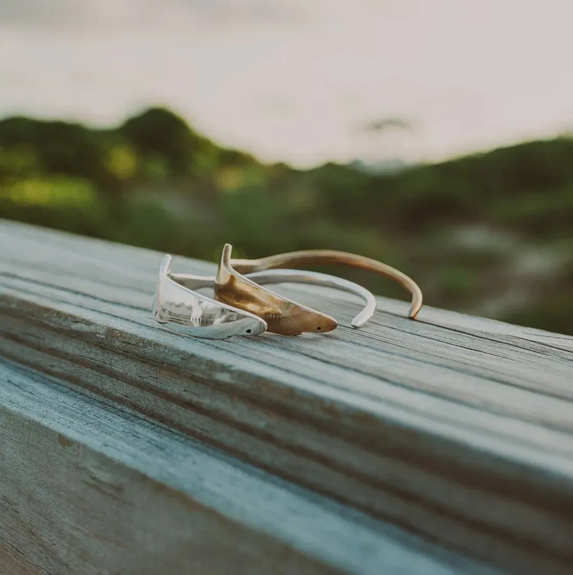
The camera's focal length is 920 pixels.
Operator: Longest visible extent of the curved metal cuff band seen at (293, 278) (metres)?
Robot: Probably 0.057 metres.
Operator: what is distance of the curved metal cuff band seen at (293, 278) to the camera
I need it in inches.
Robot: It's about 10.4 inches away.
